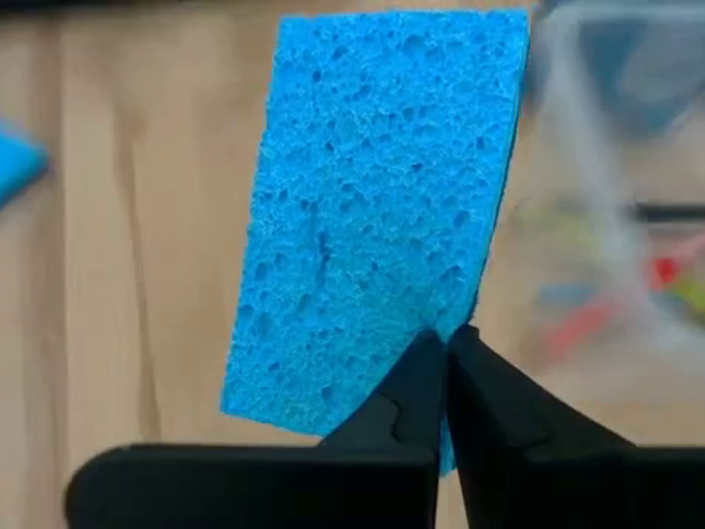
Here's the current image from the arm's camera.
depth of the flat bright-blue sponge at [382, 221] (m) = 0.11
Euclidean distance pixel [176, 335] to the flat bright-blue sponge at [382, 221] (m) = 0.21
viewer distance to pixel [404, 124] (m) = 0.11
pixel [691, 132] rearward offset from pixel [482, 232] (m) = 0.26
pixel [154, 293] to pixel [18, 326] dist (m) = 0.07
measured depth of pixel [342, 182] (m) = 0.11
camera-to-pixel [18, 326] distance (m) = 0.28
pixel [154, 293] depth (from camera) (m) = 0.29
